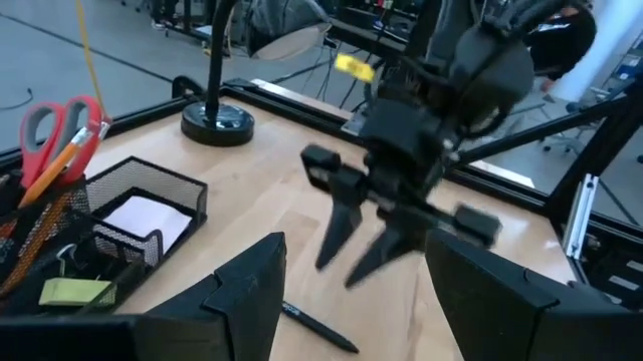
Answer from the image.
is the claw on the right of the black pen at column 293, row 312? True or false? true
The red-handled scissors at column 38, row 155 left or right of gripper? left
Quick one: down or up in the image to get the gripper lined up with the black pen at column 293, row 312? down
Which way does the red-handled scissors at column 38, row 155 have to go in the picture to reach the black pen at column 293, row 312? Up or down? down
